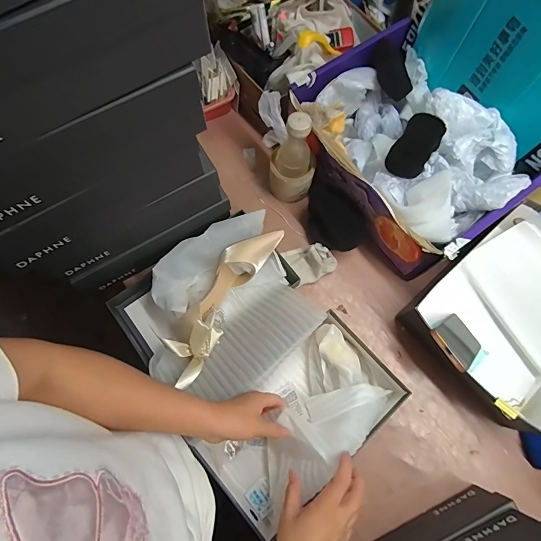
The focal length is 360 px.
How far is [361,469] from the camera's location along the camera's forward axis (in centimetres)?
58.9

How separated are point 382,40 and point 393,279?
0.467 metres

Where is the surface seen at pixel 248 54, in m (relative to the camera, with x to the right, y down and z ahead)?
(-0.047, -0.446, 0.740)

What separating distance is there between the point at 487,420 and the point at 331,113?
605mm

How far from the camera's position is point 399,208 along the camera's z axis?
23.11 inches

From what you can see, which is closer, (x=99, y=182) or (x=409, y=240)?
(x=99, y=182)

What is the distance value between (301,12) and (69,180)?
674 millimetres

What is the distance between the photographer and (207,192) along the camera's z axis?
1.924 feet

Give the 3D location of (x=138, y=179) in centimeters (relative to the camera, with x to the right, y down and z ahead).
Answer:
(-16.9, -11.7, 45.7)

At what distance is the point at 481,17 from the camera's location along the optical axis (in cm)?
57.9

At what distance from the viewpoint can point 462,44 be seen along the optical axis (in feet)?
2.060

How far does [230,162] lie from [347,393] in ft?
1.691

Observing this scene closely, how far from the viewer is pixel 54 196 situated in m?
0.403

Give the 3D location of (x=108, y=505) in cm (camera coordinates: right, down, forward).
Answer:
(-11.9, 17.4, 26.3)

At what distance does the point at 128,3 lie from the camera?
274mm

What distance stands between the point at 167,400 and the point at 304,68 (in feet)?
2.037

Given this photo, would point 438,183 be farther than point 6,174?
Yes

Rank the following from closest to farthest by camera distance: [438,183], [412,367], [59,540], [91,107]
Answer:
[59,540], [91,107], [438,183], [412,367]

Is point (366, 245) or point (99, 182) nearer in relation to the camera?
point (99, 182)

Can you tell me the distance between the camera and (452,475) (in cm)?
58.6

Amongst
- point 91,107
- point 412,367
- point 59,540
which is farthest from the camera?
point 412,367

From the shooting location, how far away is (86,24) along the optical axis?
0.879 feet

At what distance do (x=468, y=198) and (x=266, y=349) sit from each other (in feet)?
1.377
